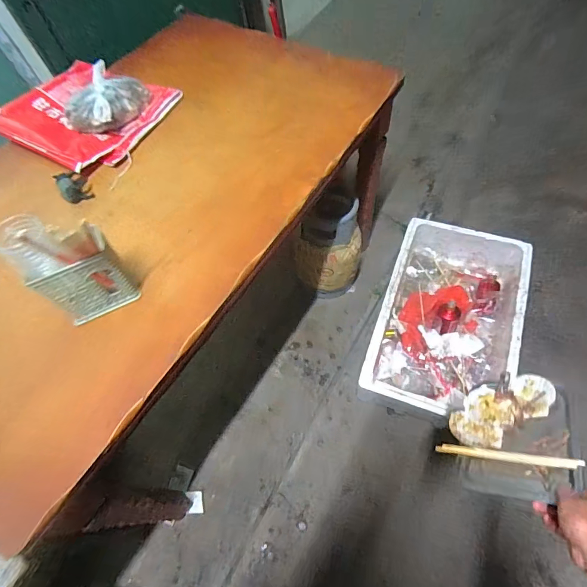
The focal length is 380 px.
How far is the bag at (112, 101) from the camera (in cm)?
95.5
